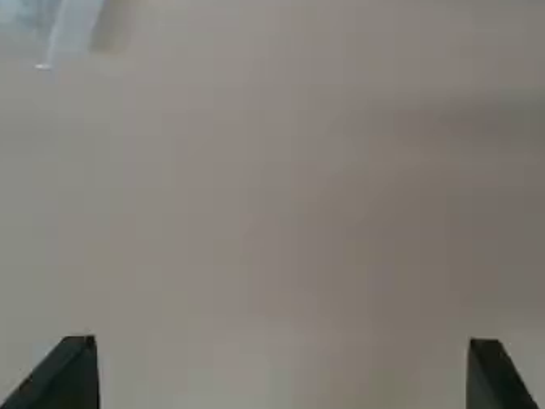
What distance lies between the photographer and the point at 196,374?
61.8 cm

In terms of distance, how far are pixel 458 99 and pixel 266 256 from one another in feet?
0.696

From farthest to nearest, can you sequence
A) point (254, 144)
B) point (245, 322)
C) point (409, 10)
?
point (245, 322)
point (254, 144)
point (409, 10)

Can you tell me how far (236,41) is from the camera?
0.485 metres

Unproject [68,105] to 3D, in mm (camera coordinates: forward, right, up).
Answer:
(524, -167, 82)

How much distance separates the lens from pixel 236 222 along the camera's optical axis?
54.8cm

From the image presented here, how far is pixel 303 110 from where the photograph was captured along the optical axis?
501mm

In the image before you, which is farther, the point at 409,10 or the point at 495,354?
the point at 409,10

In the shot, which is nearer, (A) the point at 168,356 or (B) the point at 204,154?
(B) the point at 204,154

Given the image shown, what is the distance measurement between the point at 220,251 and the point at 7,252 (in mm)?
195

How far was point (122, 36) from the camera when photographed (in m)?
0.494

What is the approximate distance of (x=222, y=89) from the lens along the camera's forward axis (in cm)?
50.2

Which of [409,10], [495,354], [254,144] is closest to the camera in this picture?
[495,354]

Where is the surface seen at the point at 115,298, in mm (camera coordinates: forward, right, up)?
(594, -142, -84)

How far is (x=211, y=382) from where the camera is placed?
0.620 m

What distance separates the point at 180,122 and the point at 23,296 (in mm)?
233

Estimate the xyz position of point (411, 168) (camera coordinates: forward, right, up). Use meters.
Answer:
(0.509, 0.114, 0.029)

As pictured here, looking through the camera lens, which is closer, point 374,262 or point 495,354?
point 495,354

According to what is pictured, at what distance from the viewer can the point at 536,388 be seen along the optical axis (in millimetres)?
580

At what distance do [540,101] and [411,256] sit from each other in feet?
0.553

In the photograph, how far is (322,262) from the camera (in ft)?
1.816

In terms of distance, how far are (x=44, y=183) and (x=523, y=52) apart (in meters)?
0.411

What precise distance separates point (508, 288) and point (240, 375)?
26.1 cm
